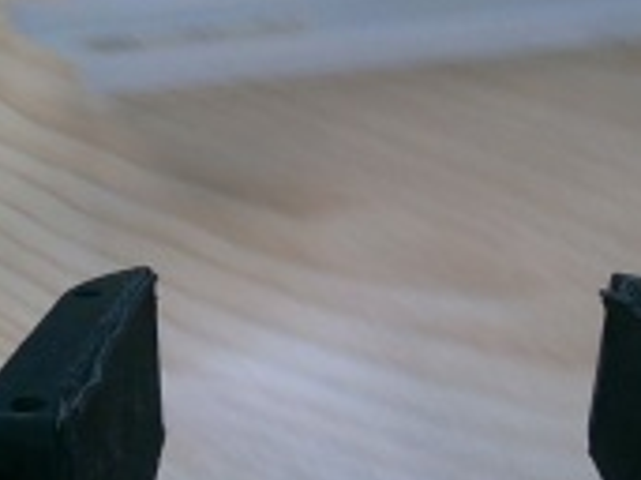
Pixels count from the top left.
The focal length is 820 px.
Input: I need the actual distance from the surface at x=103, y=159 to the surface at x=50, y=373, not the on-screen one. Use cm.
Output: 15.4 centimetres
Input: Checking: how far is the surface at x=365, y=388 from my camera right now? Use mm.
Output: 175 millimetres
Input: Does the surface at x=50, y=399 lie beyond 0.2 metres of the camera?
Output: no
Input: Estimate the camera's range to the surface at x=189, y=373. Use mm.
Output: 178 millimetres
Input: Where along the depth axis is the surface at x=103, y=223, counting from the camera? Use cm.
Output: 20.7 centimetres
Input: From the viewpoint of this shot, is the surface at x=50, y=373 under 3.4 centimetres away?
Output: no
